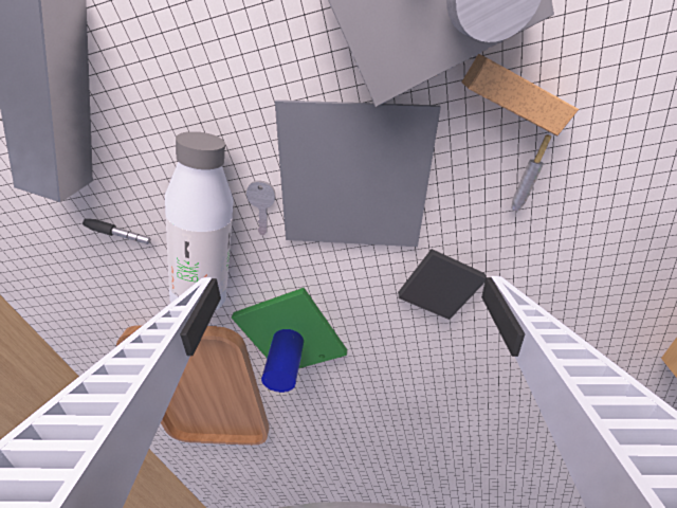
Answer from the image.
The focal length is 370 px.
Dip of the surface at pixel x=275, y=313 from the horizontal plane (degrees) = 0
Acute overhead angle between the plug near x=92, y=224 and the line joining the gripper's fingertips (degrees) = 19
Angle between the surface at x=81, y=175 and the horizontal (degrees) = 90
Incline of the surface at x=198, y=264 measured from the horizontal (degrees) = 19
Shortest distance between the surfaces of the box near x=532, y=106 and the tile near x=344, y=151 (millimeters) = 17
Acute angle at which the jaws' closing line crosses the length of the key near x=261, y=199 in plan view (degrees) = 83
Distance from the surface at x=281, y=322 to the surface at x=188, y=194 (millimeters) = 155
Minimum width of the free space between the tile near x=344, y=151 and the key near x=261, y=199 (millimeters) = 6
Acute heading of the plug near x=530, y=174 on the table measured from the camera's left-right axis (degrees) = 83
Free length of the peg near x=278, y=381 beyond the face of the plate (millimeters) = 48
